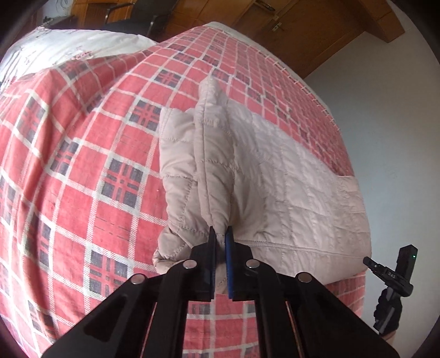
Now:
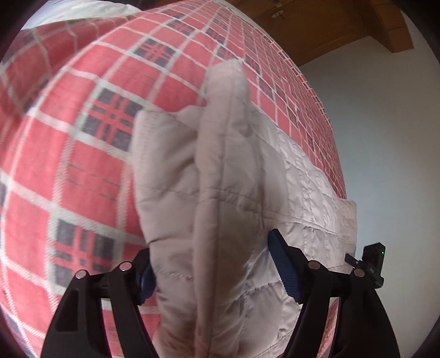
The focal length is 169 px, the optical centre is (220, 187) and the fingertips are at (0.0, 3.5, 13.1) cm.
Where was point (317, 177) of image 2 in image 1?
[297, 146]
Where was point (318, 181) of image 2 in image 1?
[297, 149]
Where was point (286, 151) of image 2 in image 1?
[258, 124]
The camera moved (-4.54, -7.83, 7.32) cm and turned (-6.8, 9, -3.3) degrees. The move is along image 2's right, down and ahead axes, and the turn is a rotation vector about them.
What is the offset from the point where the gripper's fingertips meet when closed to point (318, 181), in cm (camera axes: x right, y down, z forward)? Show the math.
In image 1: (297, 149)
Lens distortion: too large to triangulate
Depth by eye ≈ 22.2 cm
Right of the camera ≈ 14.7 cm
Down from the camera ≈ -0.8 cm
Offset = (right, down, depth) - fingertips = (14.7, -0.8, 22.2) - (0.0, 3.5, 13.1) = (14.7, -4.3, 9.1) cm
Would the fingertips close on that exact spot? no
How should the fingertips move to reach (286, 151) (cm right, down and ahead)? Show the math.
In image 1: (258, 124)
Lens distortion: small
Corrected for the turn = (258, 124) rotated by (6.8, -9, 3.3) degrees = (236, 104)
Parallax in x = 236 - 286 = -50 px
Pixels from centre = 236 - 220 = 16 px
Depth = (focal length × move right - pixels from centre × move ahead) / parallax = (169 × (-4.54) - 16 × 7.32) / (-50) = (-767.26 - 117.12) / (-50) = -884.38 / (-50) = 17.7 cm
Right of the camera ≈ 7.5 cm
Down from the camera ≈ -4.0 cm
Offset = (right, down, depth) - fingertips = (7.5, -4.0, 17.7) - (0.0, 3.5, 13.1) = (7.5, -7.5, 4.6) cm
Would the fingertips close on that exact spot? no
